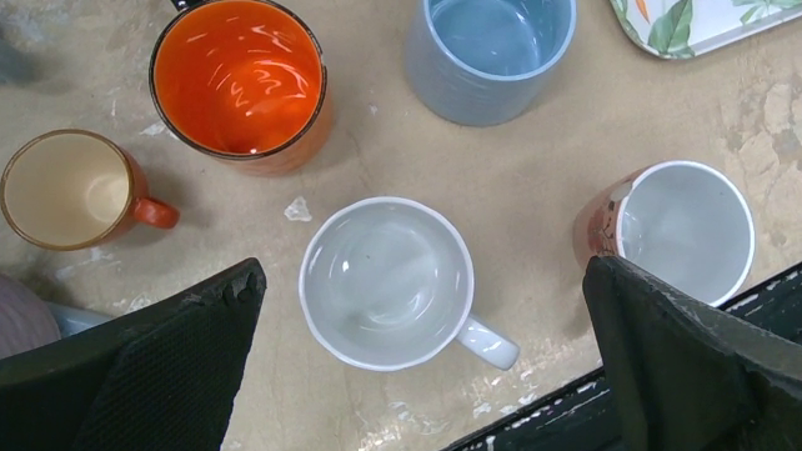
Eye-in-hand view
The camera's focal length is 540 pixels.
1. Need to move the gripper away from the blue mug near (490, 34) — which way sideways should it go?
left
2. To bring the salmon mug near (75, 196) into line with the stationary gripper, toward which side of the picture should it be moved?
right
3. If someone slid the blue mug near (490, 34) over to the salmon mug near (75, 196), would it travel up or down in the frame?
down
